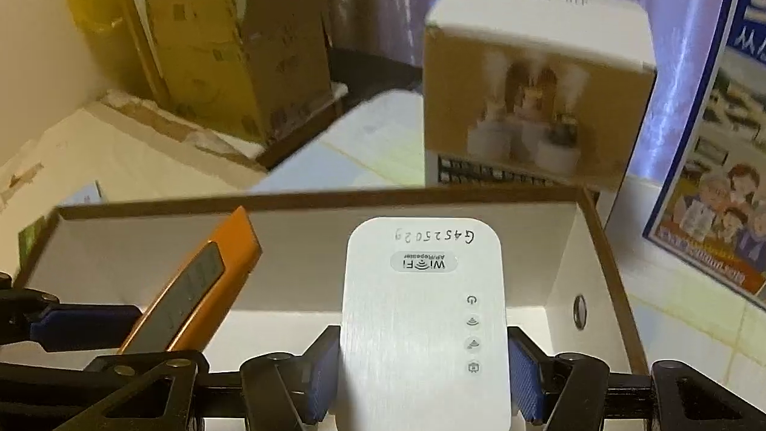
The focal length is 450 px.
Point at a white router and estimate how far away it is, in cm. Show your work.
Pixel: (423, 389)
Edges: (340, 337), (506, 337)
Span in pixels = 506 - 340 = 166 px
True span ≈ 4.9 cm
Distance from the camera = focal length × true span / span in pixels = 450 × 4.9 / 166 = 13.3 cm
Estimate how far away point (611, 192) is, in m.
0.268
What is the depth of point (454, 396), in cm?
12.1
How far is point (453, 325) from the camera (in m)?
0.131
